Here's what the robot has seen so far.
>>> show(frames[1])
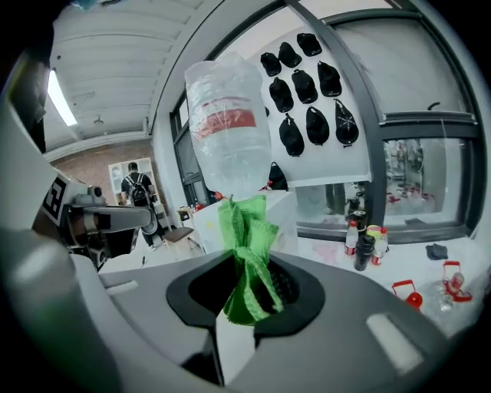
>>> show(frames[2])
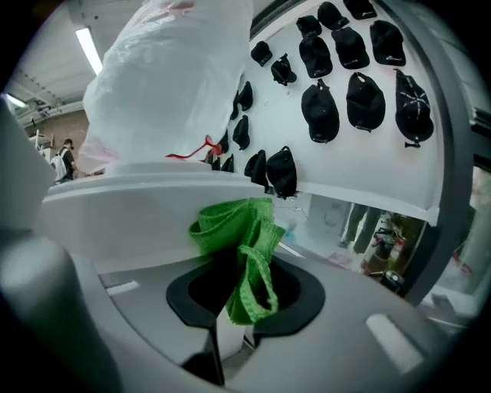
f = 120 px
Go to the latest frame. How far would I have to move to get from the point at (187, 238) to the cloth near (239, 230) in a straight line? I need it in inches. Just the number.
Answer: 2.0
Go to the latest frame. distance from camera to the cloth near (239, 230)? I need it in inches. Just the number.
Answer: 3.8
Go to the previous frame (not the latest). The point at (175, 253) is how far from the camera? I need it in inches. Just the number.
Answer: 55.1
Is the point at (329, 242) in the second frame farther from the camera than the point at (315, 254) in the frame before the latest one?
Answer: no
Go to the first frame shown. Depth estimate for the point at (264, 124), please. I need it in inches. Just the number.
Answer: 13.2
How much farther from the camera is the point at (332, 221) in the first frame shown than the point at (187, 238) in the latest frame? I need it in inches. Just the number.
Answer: 27.5
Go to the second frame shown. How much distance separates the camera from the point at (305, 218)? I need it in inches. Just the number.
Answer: 23.8
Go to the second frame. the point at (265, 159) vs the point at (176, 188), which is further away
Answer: point at (265, 159)
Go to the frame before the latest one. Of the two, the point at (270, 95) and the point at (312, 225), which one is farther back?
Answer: point at (312, 225)
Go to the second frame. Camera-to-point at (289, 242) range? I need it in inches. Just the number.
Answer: 26.4
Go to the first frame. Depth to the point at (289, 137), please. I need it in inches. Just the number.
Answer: 26.2
